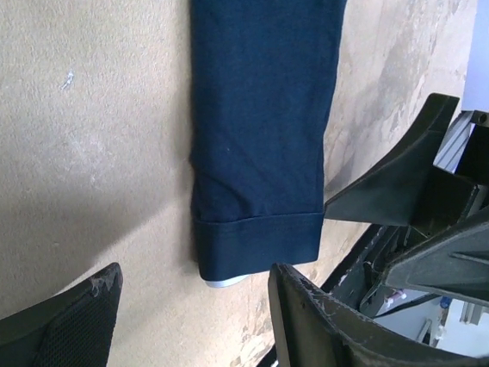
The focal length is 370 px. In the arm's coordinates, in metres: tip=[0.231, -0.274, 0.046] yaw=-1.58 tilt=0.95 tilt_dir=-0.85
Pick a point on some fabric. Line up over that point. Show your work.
Fabric: at (263, 40)
Spot straight below the gripper: (144, 246)
Error right in the picture ≈ 0.055 m
Error up in the picture ≈ 0.096 m
Picture right, in the arm's axes = (cos(yaw), sin(yaw)) = (cos(-1.58), sin(-1.58)) = (-0.009, -1.000)
Picture up, in the arm's axes = (-sin(yaw), cos(yaw)) = (1.000, -0.009)
Move = error right * picture right + error up * picture up = 0.055 * (-0.009, -1.000) + 0.096 * (1.000, -0.009) = (0.096, -0.056) m
Goal = tip + move = (0.231, -0.274) + (0.096, -0.056) = (0.327, -0.330) m
Distance to move = sqrt(0.096^2 + (-0.056)^2) = 0.111 m
Lined up before moving (within 0.02 m)? 0.111 >= 0.02, so no
